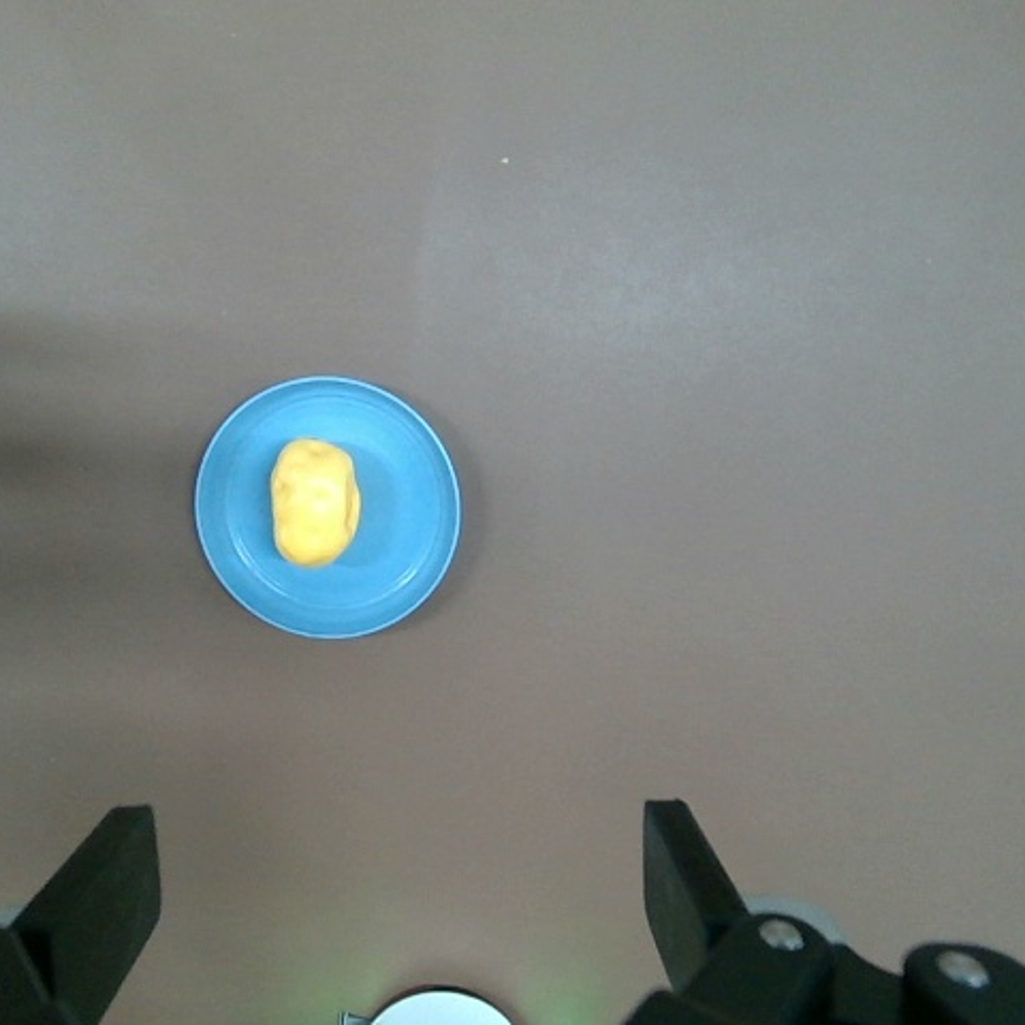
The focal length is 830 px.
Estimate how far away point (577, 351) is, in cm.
61.5
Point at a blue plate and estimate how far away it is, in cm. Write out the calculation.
Location: (400, 554)
Opposite edges: (197, 508), (460, 508)
Apparent size = 460 − 197 = 263 px
Physical size ≈ 19.9 cm
Depth = focal length × physical size ÷ apparent size = 830 × 19.9 ÷ 263 = 62.8 cm
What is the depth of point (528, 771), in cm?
68.2
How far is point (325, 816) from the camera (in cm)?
69.5
